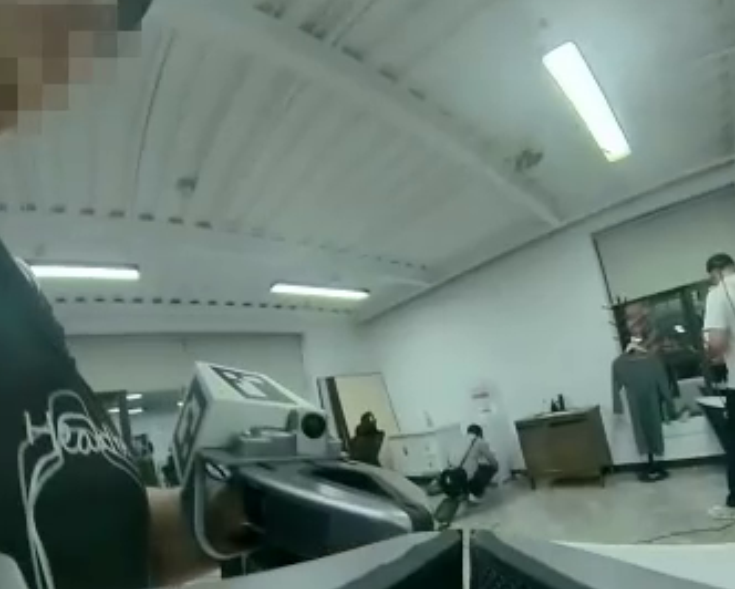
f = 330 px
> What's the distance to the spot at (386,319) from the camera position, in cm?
516.1 cm
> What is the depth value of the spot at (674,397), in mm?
2086 mm
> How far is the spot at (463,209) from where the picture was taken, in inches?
119.7 in
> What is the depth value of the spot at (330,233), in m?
3.278 m
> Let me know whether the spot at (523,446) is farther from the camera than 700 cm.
Nope
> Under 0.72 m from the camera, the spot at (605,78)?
Nope
